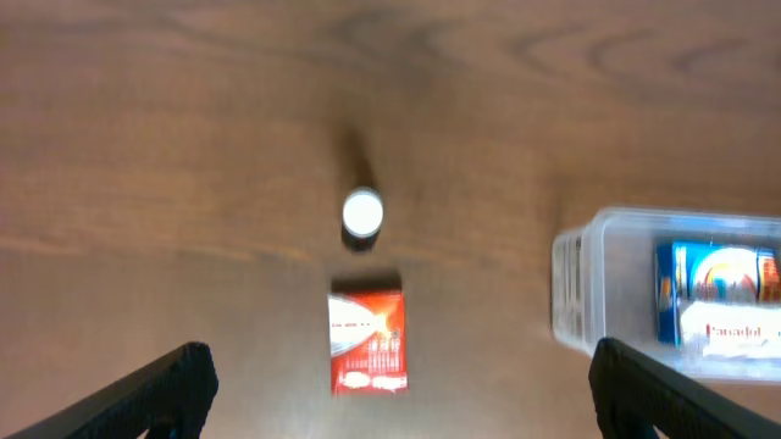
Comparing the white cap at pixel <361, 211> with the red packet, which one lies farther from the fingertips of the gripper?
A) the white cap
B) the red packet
B
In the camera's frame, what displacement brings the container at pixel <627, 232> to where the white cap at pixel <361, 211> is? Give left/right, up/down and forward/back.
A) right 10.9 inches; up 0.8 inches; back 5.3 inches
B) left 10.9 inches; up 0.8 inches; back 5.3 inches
B
